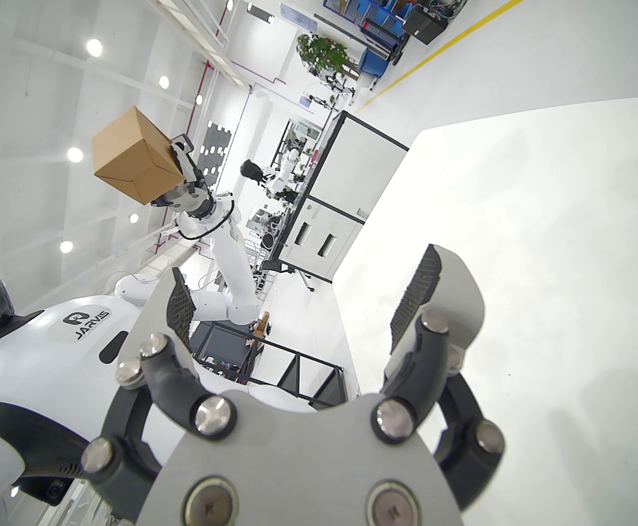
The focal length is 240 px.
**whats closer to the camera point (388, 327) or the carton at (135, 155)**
The carton at (135, 155).

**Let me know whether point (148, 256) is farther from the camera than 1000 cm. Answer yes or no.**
No.

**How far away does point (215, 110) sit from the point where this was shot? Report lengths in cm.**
About 570.3 cm.

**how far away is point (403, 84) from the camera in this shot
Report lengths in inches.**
About 132.9 in.

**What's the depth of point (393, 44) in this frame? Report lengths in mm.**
About 3995 mm.

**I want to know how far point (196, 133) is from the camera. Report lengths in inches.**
About 222.4 in.

